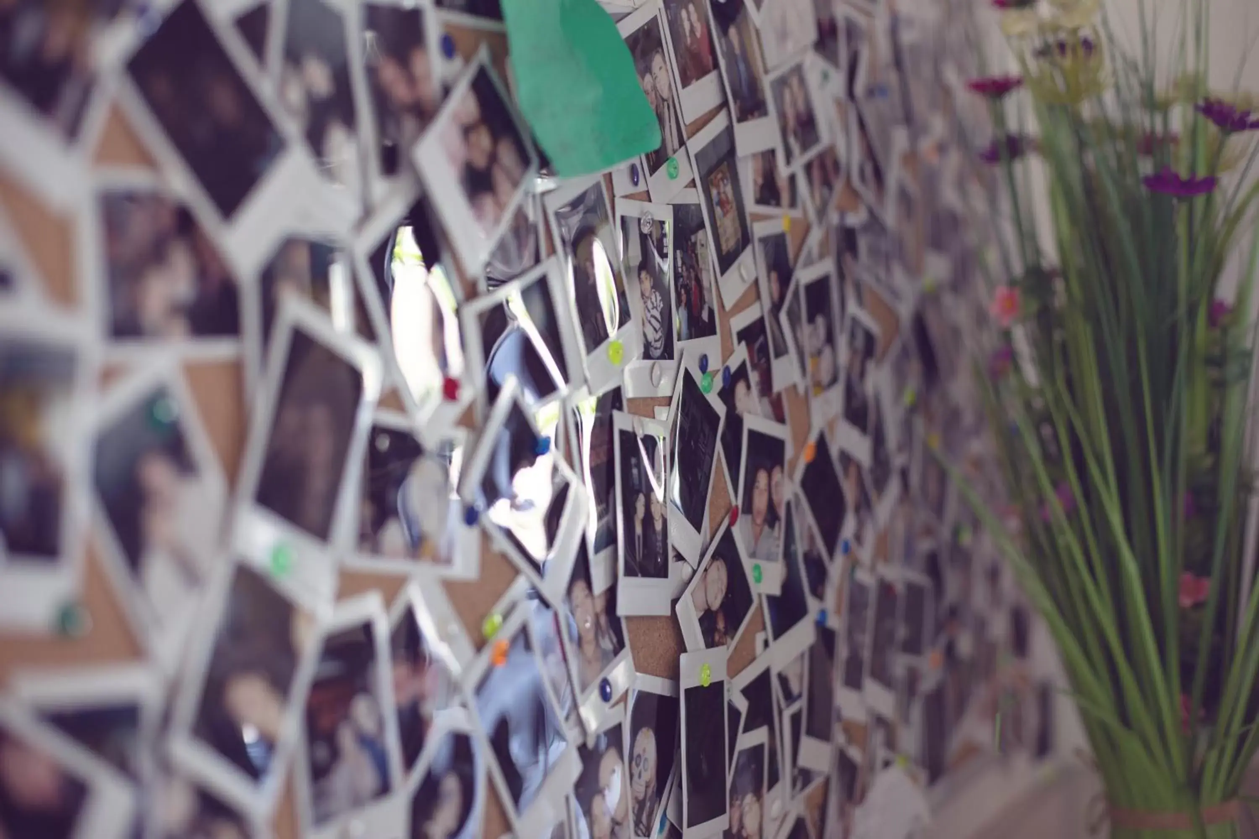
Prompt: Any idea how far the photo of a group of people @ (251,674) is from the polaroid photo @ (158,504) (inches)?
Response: 2.4 inches.

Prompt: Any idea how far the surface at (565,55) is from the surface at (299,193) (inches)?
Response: 5.1 inches.

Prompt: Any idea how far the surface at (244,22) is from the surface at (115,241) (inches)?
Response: 3.2 inches.

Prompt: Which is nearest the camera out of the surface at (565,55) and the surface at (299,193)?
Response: The surface at (299,193).

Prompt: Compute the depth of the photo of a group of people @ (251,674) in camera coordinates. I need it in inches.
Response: 18.4 inches.

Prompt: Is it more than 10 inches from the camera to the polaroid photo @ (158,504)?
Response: Yes.

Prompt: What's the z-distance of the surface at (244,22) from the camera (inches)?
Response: 18.4 inches.

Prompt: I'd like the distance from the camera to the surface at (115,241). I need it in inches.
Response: 17.1 inches.

